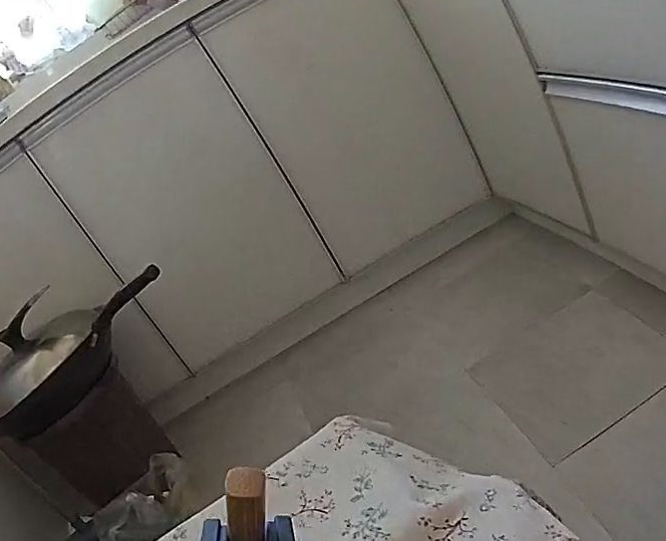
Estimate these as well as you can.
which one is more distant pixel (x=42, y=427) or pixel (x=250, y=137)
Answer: Pixel (x=250, y=137).
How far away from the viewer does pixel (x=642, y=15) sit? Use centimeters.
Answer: Approx. 61.8cm.
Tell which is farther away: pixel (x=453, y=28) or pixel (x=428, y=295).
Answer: Pixel (x=428, y=295).
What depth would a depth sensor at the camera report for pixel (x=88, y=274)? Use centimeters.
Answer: Approx. 120.6cm.
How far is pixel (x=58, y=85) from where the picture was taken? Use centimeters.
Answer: Approx. 107.7cm.
